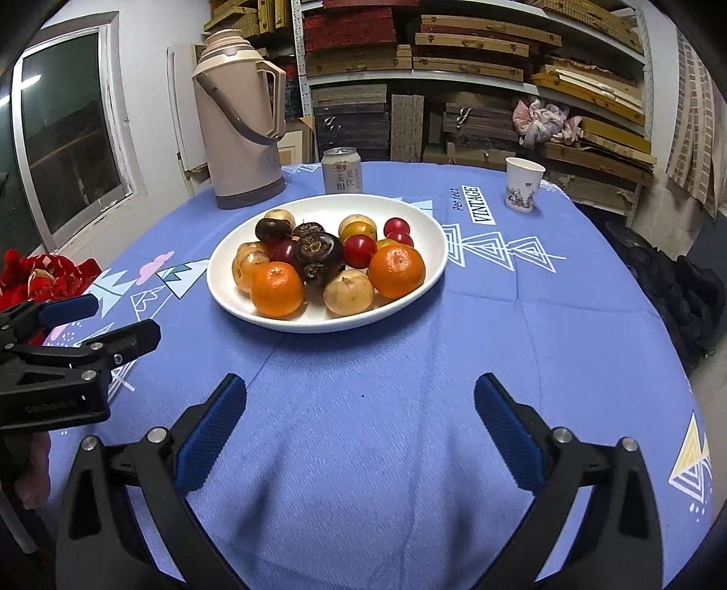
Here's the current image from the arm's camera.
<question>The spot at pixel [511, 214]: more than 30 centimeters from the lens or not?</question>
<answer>Yes.</answer>
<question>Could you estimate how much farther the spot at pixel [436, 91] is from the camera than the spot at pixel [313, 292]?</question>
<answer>Around 79 centimeters, I think.</answer>
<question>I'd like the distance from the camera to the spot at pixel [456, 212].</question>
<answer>The camera is 40 centimeters from the spot at pixel [456, 212].</answer>
